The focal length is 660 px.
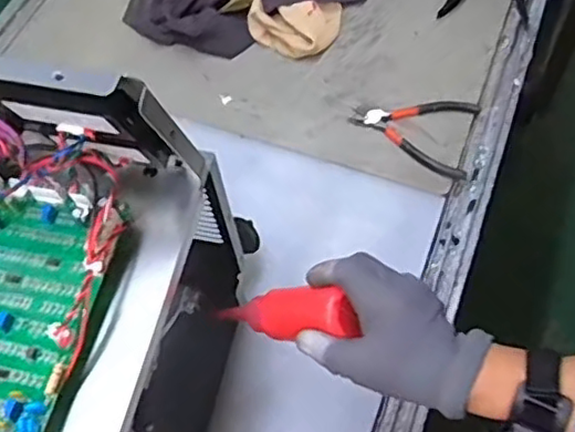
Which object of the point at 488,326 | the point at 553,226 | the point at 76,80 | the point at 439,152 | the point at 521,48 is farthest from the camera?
the point at 553,226

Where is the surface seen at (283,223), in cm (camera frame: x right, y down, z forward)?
(-0.4, 0.8, 71.0)

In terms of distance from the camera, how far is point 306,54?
32.41 inches

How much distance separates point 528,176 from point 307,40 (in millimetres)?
956

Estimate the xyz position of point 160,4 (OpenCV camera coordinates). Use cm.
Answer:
(-16.0, -26.6, 82.9)

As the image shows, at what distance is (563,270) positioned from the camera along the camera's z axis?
155.8 centimetres

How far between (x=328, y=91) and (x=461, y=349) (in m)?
0.432

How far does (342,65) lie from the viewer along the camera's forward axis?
82.6cm

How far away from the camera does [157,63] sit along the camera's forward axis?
835 millimetres

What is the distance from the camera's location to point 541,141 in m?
1.556

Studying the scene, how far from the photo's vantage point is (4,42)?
86.8cm

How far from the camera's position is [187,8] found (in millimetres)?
814

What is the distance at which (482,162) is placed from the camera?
0.759 metres

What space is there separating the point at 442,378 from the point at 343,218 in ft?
0.947

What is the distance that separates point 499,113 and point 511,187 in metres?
0.850

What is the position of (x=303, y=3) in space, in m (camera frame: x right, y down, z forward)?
(0.020, -0.268, 0.825)

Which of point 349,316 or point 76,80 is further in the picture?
point 349,316

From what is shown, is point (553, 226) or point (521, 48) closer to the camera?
point (521, 48)

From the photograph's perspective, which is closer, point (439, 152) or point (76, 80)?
point (76, 80)

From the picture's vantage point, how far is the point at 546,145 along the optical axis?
1.555m

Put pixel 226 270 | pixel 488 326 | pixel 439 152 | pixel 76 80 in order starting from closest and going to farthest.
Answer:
pixel 76 80 → pixel 226 270 → pixel 439 152 → pixel 488 326

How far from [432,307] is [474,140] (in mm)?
353

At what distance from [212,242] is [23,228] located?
20.1 cm
